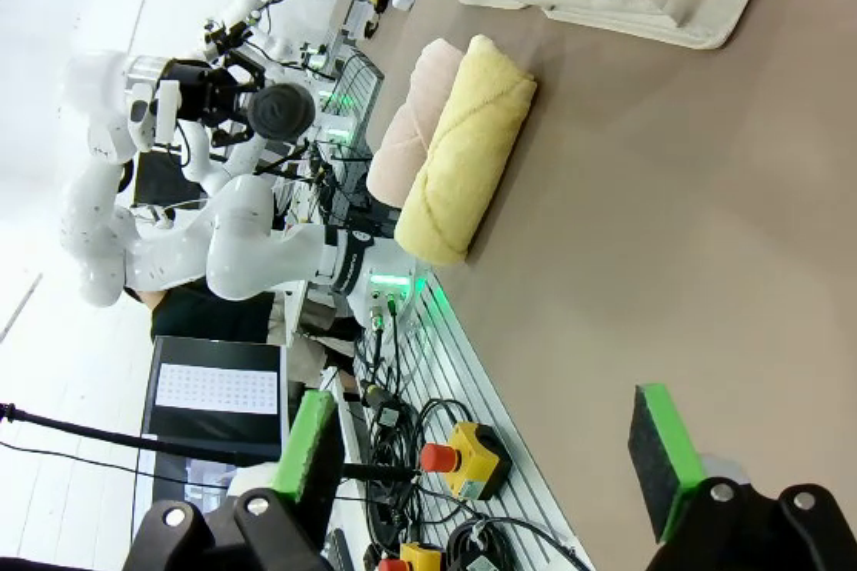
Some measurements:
Query: How wide must the gripper open to fit around the yellow towel? Reply in plain English.
Result: Probably around 7.5 cm.
Query: What is the longest dimension of the yellow towel? Reply in plain English.
Result: It's about 21.8 cm long.
